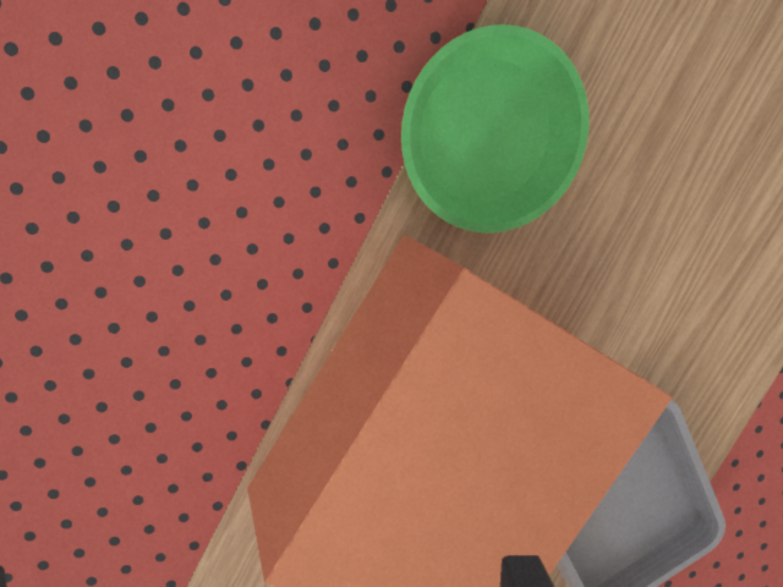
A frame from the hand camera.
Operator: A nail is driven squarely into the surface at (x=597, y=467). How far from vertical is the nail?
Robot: 0°
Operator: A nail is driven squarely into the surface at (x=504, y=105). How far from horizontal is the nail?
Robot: 90°
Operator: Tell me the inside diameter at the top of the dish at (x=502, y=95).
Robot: 2.5 in
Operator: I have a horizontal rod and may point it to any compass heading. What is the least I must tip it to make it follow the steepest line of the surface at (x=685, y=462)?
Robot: 89°
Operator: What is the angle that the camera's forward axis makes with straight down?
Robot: 23°
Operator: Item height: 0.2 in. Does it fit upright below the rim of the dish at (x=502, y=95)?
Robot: Yes
